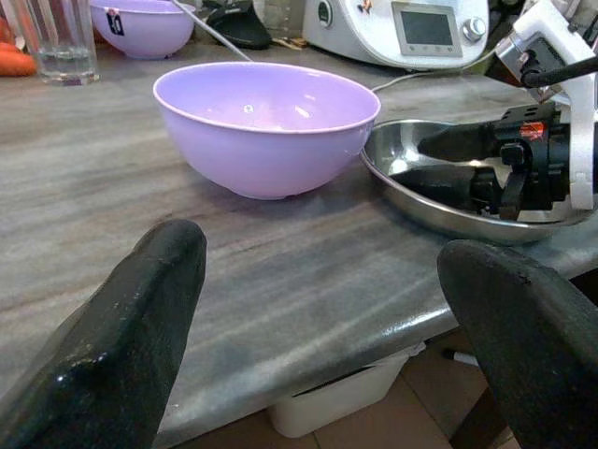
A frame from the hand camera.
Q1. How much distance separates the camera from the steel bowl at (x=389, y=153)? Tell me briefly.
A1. Roughly 30.8 centimetres from the viewpoint.

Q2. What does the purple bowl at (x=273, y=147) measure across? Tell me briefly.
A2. Looks like 11.5 centimetres.

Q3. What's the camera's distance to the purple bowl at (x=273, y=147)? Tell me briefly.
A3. Maybe 19.3 centimetres.

